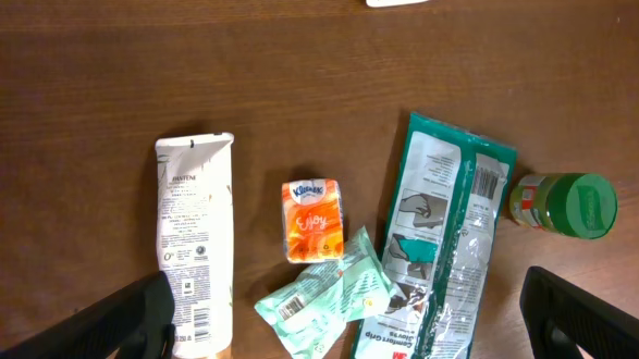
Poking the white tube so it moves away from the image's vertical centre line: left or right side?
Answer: right
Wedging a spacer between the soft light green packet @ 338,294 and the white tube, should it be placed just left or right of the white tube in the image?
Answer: right
